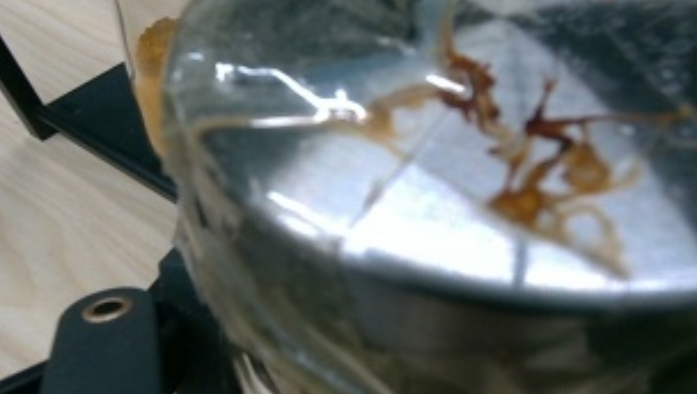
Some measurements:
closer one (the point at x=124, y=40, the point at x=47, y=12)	point at x=124, y=40
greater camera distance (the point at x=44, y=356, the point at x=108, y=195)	point at x=108, y=195
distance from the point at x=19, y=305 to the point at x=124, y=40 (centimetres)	10.4
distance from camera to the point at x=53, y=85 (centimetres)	27.8
